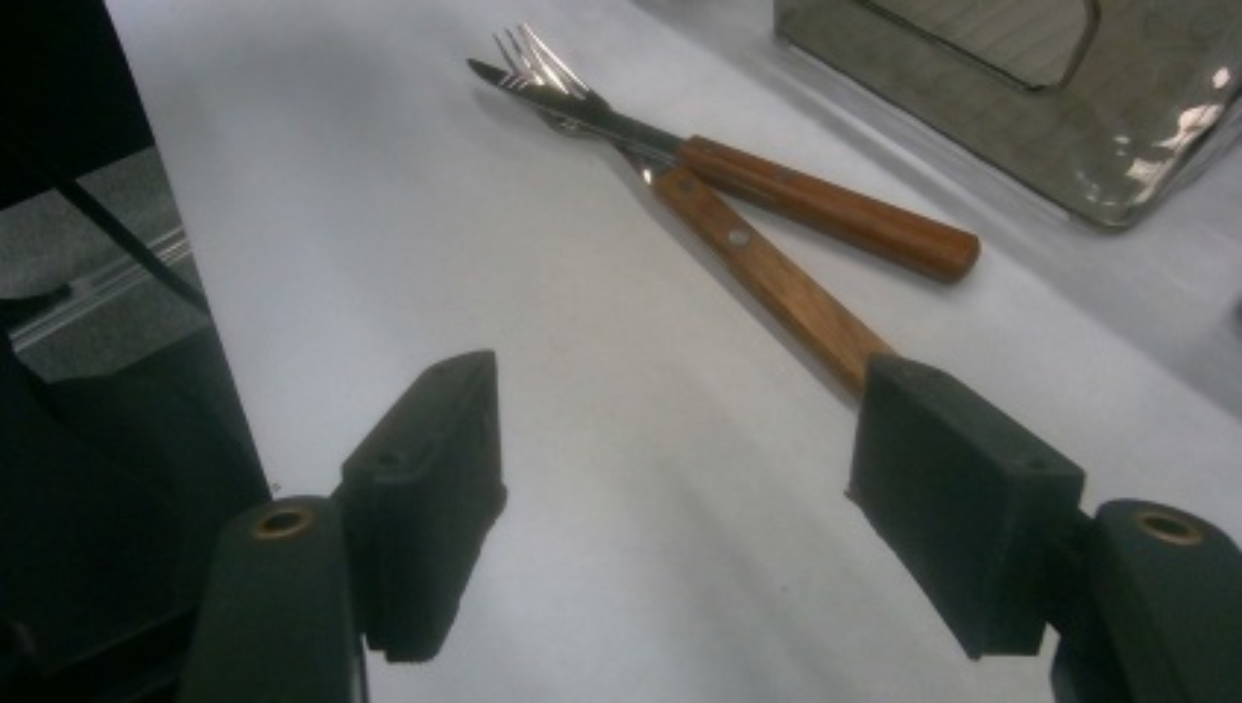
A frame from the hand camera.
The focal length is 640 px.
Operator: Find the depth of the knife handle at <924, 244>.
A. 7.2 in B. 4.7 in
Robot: A
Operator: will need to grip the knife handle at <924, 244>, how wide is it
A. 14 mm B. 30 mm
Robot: A
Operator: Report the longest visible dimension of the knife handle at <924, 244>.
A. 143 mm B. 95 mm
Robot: B
